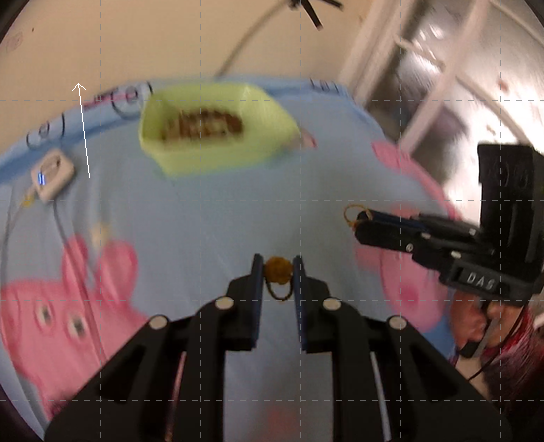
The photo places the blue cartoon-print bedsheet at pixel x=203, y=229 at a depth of 0.189 m.
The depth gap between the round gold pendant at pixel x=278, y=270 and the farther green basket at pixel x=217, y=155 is 0.090 m.
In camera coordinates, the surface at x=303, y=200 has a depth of 0.239 m.
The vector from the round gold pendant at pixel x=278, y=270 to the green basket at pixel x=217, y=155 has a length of 0.141 m.
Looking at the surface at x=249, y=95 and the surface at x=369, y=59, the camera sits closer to the surface at x=249, y=95.
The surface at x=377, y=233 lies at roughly 0.133 m from the camera.
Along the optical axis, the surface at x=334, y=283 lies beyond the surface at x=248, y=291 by 0.097 m.
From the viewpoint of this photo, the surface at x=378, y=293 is 0.188 m away.
